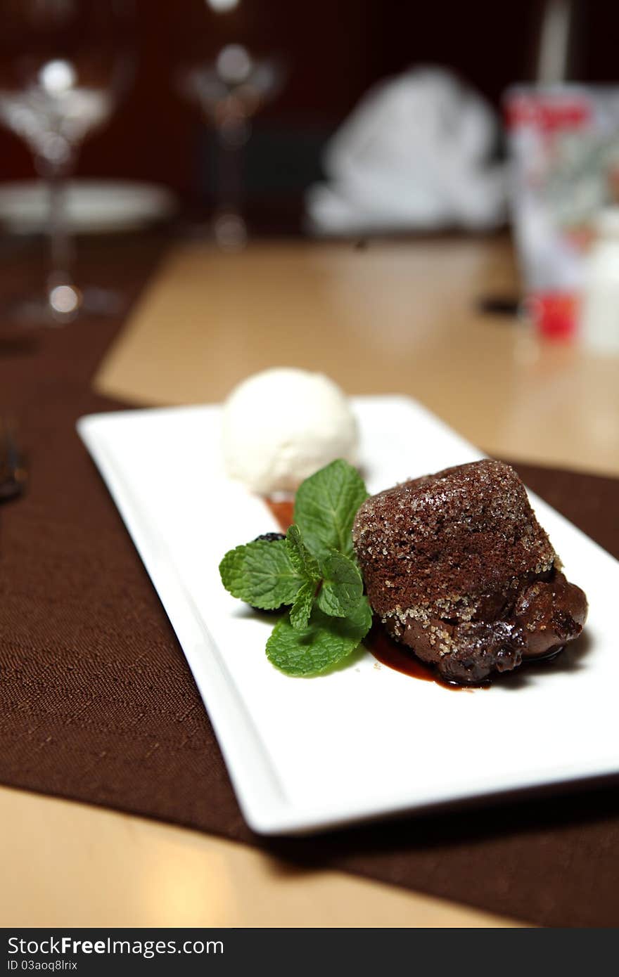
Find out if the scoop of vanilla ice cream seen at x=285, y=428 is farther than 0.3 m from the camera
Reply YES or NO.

YES

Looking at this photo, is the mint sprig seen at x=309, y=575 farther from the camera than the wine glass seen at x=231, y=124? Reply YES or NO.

NO

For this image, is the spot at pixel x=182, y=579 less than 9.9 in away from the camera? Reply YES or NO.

NO

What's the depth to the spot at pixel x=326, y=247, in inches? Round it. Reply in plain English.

The distance from the camera to the spot at pixel x=326, y=247 is 46 in.

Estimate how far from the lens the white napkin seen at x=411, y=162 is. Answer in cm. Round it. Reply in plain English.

In camera coordinates, the white napkin seen at x=411, y=162 has a depth of 116 cm.

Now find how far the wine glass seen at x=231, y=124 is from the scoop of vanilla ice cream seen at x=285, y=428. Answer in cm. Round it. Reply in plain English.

In the real scene, the scoop of vanilla ice cream seen at x=285, y=428 and the wine glass seen at x=231, y=124 are separated by 57 cm, point to point.

